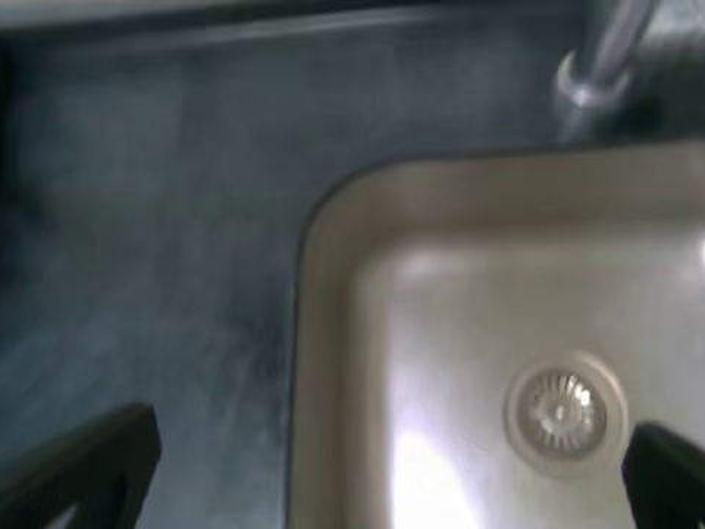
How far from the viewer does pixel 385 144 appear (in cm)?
36.5

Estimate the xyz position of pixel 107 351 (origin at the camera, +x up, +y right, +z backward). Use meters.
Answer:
(-0.061, -0.169, -0.347)

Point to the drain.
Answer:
(557, 409)

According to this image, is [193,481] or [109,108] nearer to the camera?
[193,481]

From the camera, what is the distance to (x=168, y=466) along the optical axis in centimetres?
31.3

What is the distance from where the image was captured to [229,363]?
1.079 ft

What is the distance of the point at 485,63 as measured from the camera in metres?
0.375

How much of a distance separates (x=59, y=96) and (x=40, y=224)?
118mm

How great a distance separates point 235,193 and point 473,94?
19.7 centimetres

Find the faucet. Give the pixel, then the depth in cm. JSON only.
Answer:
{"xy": [602, 59], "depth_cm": 31.9}

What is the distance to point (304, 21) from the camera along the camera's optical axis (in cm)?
40.7

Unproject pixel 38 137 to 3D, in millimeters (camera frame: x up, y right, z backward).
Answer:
(105, -257, -417)

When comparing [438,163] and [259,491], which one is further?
[438,163]

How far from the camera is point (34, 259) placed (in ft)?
1.250

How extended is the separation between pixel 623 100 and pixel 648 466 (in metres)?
0.341

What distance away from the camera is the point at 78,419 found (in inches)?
13.19

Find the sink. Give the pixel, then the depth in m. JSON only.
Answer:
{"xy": [328, 279], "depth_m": 0.373}

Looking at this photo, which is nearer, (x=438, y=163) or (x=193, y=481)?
(x=193, y=481)

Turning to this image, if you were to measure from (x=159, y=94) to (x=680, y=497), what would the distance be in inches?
17.21

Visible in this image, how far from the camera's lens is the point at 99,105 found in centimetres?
41.8
